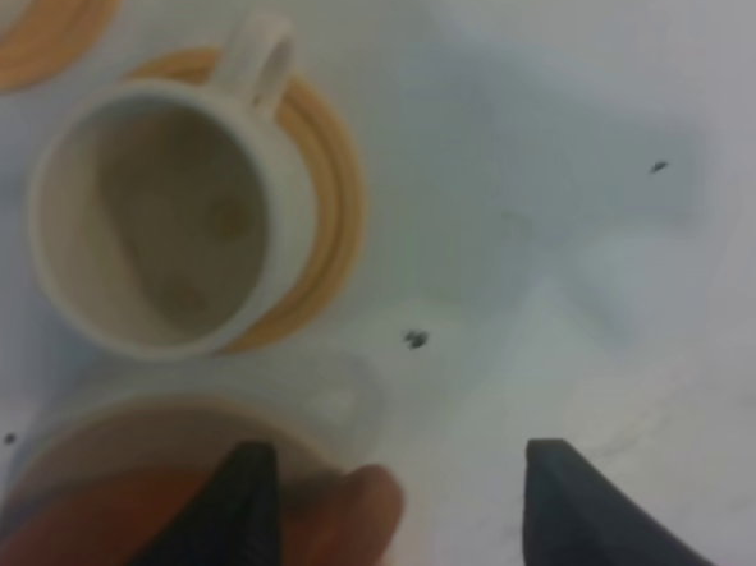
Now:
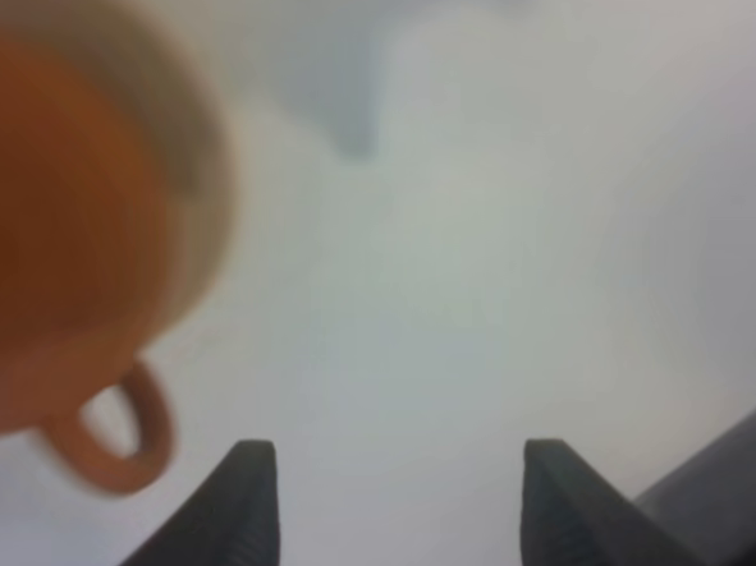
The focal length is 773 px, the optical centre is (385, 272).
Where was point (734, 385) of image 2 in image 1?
out of view
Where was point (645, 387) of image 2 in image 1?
out of view
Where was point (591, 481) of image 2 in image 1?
on the gripper
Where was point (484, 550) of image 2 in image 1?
out of view
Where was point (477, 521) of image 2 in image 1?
out of view
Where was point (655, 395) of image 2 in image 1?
out of view
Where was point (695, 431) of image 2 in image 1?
out of view
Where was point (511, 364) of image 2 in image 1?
out of view
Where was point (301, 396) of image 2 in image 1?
out of view
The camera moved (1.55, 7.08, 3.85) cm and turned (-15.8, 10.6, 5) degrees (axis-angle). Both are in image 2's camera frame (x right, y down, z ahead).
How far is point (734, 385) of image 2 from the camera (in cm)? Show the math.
Match in image 1: out of view, so can't triangulate
Depth by eye ≈ 26.0 cm
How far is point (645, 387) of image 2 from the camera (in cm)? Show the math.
Match in image 1: out of view, so can't triangulate
Depth by eye ≈ 25.6 cm
